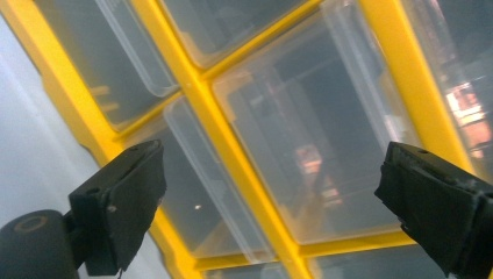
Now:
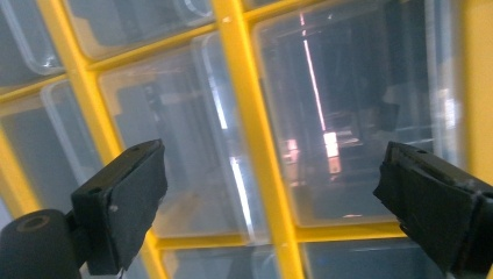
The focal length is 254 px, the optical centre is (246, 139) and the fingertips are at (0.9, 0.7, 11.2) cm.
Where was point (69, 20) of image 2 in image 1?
[176, 35]
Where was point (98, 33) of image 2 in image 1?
[199, 43]
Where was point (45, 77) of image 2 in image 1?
[164, 98]
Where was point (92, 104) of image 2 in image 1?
[211, 113]
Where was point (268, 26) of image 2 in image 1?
out of view
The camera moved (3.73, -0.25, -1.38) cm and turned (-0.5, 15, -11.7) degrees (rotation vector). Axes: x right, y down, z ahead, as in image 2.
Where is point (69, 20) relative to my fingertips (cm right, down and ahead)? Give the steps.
In image 1: (176, 35)
Lens distortion: small
With the camera's turn undone = (176, 35) rotated by (0.5, -15, 11.7) degrees = (124, 1)
Parallax in x = 124 - 69 = 55 px
Pixels from centre = 124 - 246 = -122 px
Depth = (focal length * move right - pixels from centre * move ahead) / parallax = (254 * 3.73 - (-122) * (-1.38)) / 55 = (947.42 - 168.36) / 55 = 779.06 / 55 = 14.2 cm
Right of the camera = (x - centre x) * depth / focal length = (69 - 246) * 14.2 / 254 = -9.9 cm
Down from the camera = (y - centre y) * depth / focal length = (20 - 139) * 14.2 / 254 = -6.7 cm
Offset = (right, down, depth) - fingertips = (-9.9, -6.7, 14.2) - (0.9, 0.7, 11.2) = (-10.8, -7.4, 3.0) cm
If I closed now, would that point be between the fingertips? no
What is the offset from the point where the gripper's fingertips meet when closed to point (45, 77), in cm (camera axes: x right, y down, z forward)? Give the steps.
In image 1: (164, 98)
Lens distortion: small
With the camera's turn undone = (164, 98) rotated by (0.5, -15, 11.7) degrees = (94, 65)
Parallax in x = 94 - 45 = 49 px
Pixels from centre = 94 - 246 = -152 px
Depth = (focal length * move right - pixels from centre * move ahead) / parallax = (254 * 3.73 - (-152) * (-1.38)) / 49 = (947.42 - 209.76) / 49 = 737.66 / 49 = 15.1 cm
Right of the camera = (x - centre x) * depth / focal length = (45 - 246) * 15.1 / 254 = -11.9 cm
Down from the camera = (y - centre y) * depth / focal length = (77 - 139) * 15.1 / 254 = -3.7 cm
Offset = (right, down, depth) - fingertips = (-11.9, -3.7, 15.1) - (0.9, 0.7, 11.2) = (-12.8, -4.4, 3.9) cm
If I closed now, would that point be between the fingertips? no
